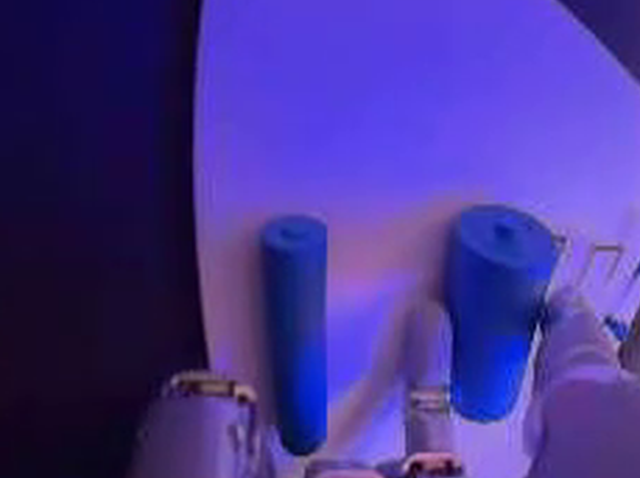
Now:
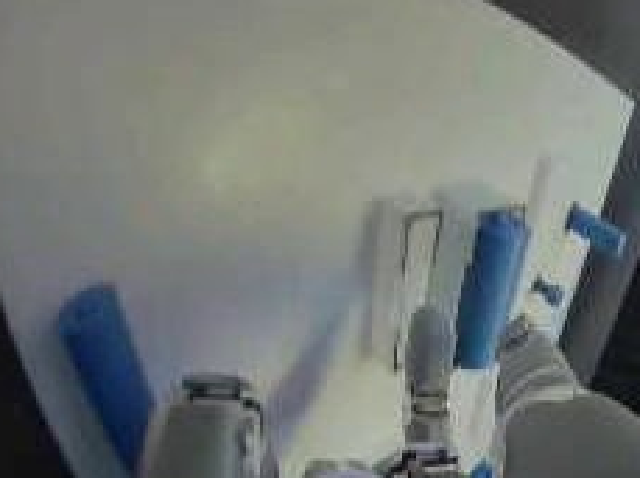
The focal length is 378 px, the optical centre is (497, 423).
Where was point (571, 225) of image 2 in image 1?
out of view
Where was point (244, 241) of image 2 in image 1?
[396, 217]
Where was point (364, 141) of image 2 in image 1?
[504, 156]
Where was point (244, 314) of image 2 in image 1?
[380, 285]
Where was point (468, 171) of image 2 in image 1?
[571, 203]
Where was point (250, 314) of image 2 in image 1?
[385, 287]
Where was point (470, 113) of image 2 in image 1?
[582, 151]
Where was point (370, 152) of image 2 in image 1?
[506, 167]
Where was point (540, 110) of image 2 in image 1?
[631, 159]
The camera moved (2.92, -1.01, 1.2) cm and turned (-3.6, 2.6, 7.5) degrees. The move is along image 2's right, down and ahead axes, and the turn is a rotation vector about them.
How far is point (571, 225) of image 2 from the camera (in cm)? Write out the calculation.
Same point in image 1: out of view, so can't triangulate
Estimated depth: about 25.7 cm
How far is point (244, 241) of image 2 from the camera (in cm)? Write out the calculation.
Same point in image 1: (396, 217)
Lens distortion: too large to triangulate
Estimated depth: about 8.6 cm
